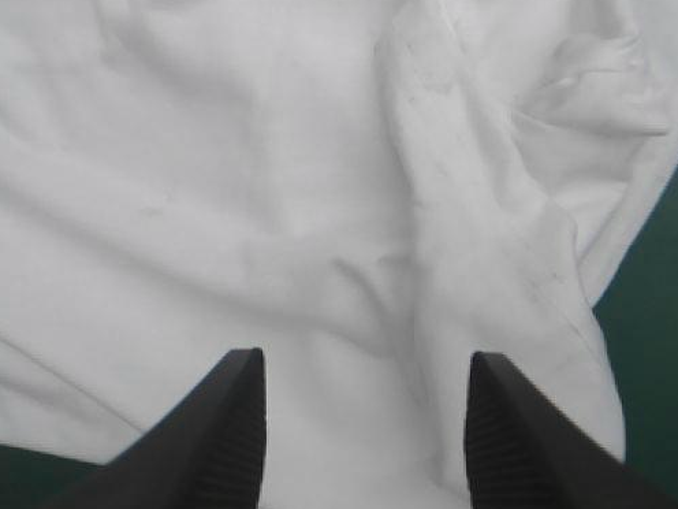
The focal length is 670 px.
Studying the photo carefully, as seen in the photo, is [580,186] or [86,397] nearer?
[580,186]

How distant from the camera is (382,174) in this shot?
23.1cm

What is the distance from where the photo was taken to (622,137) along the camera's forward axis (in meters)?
0.191

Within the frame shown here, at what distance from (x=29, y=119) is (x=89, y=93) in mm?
29

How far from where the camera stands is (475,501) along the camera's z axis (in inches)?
4.52

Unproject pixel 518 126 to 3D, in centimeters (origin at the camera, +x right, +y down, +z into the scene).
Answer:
(5.3, -3.8, 19.8)

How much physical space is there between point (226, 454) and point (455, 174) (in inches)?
5.04

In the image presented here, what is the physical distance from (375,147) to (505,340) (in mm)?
79

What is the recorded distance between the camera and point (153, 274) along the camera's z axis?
26.6 cm

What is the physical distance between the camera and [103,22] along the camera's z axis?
249mm

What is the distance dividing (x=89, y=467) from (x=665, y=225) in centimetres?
24.6

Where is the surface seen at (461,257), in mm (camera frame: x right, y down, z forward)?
(35, 1, 193)

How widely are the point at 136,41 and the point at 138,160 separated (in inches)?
1.72

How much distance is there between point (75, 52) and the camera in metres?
0.255

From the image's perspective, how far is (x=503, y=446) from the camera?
9.7 centimetres

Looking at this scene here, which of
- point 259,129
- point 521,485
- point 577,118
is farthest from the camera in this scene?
point 259,129

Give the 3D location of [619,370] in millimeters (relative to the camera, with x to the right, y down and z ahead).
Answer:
(95, 39, 229)

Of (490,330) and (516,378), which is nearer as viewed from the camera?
(516,378)

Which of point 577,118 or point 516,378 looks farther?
point 577,118

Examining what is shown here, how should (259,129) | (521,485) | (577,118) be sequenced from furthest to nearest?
(259,129)
(577,118)
(521,485)

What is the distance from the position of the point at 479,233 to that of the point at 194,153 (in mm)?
114

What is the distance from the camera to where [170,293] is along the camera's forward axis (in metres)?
0.266

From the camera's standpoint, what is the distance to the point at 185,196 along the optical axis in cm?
25.5
